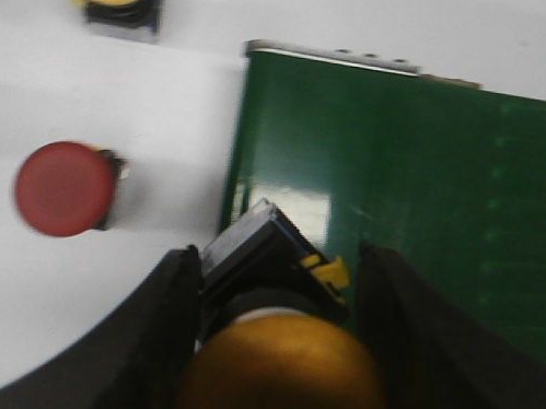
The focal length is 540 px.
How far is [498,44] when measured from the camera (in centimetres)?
33.1

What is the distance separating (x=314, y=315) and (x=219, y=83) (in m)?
0.210

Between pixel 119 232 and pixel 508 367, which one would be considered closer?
pixel 508 367

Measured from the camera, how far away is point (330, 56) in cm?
24.1

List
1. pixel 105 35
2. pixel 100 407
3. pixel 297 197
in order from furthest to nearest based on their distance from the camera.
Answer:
pixel 105 35 → pixel 297 197 → pixel 100 407

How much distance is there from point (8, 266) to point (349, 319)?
0.623 feet

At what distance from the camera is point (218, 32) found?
30.2cm

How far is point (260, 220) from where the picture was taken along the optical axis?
0.439ft

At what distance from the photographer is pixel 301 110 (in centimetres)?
24.1

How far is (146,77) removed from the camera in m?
0.296

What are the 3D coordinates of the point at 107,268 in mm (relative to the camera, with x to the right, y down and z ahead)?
(-89, 34, 295)

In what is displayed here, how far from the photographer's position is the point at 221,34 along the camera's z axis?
0.994 feet

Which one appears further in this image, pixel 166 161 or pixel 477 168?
pixel 166 161

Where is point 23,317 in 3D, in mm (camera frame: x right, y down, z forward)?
(-130, 58, 288)

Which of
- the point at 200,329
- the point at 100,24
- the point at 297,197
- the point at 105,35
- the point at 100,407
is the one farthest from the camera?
the point at 105,35

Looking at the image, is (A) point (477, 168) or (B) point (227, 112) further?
(B) point (227, 112)

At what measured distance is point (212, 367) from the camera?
3.84 inches

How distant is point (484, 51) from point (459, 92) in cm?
9.8

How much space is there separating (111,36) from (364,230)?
170 millimetres

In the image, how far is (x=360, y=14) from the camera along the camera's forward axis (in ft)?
1.038

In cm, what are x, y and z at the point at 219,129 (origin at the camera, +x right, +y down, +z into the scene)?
(-3.1, -4.3, 30.3)

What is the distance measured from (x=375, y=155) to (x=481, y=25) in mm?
147

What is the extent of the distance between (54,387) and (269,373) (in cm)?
3.6
